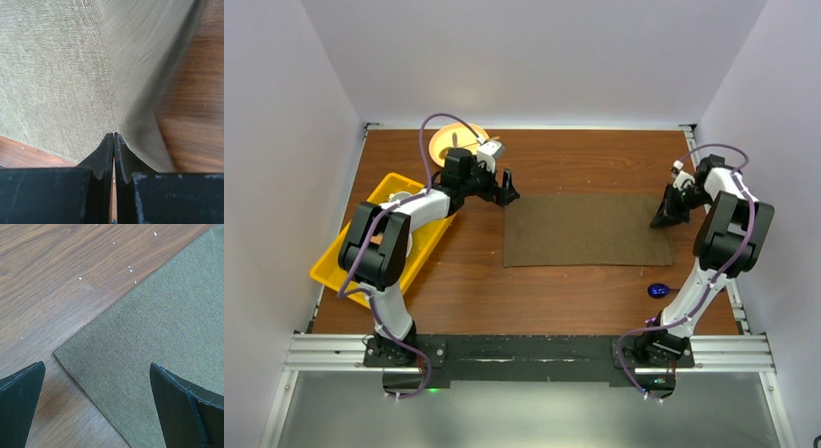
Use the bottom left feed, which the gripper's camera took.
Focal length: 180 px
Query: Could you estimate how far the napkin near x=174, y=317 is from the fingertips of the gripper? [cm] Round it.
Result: I estimate 19 centimetres.
